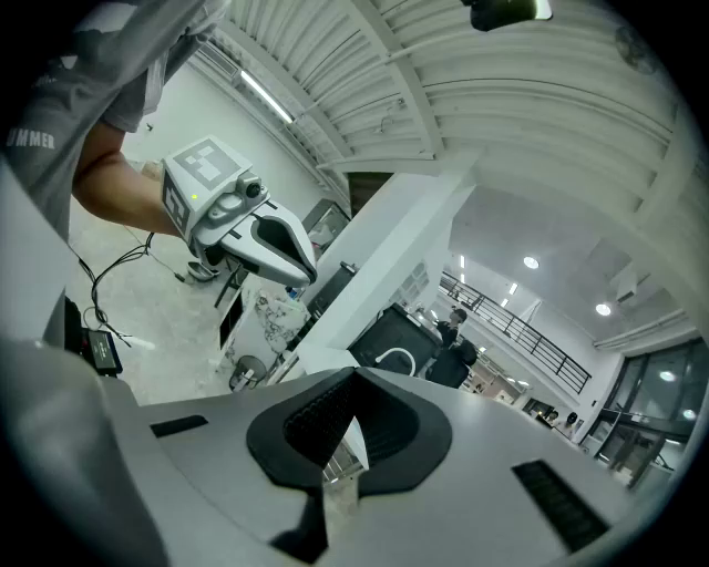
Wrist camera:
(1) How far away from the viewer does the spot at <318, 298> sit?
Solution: 178.7 cm
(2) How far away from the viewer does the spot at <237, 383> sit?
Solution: 102.0 cm
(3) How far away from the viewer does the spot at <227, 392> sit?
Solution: 95.1 cm
